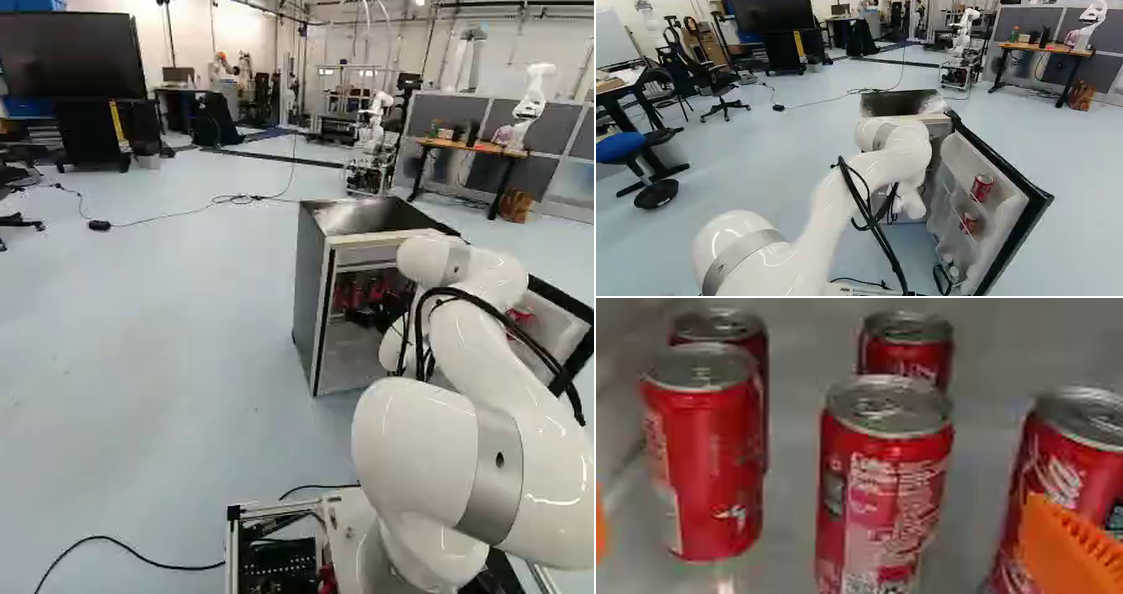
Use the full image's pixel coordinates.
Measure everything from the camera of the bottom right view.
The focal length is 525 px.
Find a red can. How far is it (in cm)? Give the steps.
Position in the image: (882, 502)
Edges: (819, 494), (942, 500)
Size in pixels = √((942 − 819)² + (500 − 494)²) = 123 px
Actual size ≈ 5.2 cm
Depth = focal length × actual size / size in pixels = 525 × 5.2 / 123 = 22.2 cm
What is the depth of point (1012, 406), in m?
0.438
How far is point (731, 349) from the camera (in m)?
0.269
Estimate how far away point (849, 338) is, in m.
0.437
